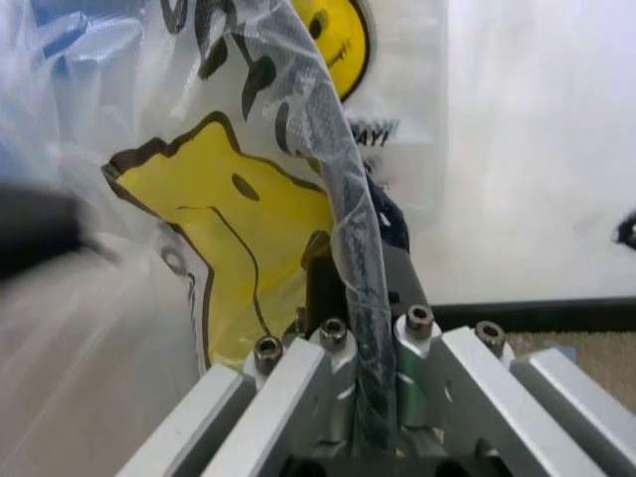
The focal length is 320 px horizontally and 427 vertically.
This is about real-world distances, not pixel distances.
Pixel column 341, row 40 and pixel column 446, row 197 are 8.2 inches apart.
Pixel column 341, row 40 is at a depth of 13.6 inches.
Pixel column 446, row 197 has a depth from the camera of 17.0 inches.
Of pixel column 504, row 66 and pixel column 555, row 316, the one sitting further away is pixel column 555, row 316.
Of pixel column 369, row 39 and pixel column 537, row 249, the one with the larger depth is pixel column 537, row 249.
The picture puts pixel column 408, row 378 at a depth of 3.6 inches.
